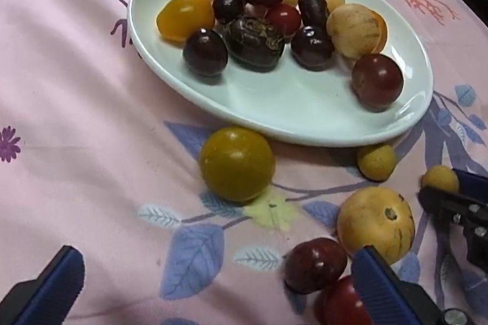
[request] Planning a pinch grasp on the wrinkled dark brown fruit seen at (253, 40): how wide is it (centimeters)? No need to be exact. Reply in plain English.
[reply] Something like 4 cm.
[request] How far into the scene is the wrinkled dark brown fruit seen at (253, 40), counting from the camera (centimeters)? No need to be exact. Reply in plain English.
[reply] It's about 22 cm away.
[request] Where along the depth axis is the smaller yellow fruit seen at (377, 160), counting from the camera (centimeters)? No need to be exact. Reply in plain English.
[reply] The camera is 19 cm from the smaller yellow fruit seen at (377, 160).
